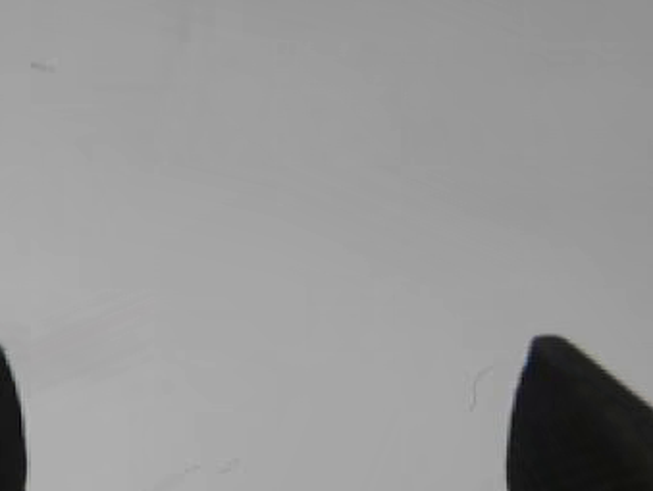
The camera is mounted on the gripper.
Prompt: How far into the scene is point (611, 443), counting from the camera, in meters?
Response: 0.094 m

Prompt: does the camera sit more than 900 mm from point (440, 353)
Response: no

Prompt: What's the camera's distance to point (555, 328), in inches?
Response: 15.0 in

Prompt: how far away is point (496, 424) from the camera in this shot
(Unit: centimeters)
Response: 35.7 cm

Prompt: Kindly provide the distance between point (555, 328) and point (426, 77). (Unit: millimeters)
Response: 145 mm

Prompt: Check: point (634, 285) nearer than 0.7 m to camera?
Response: yes

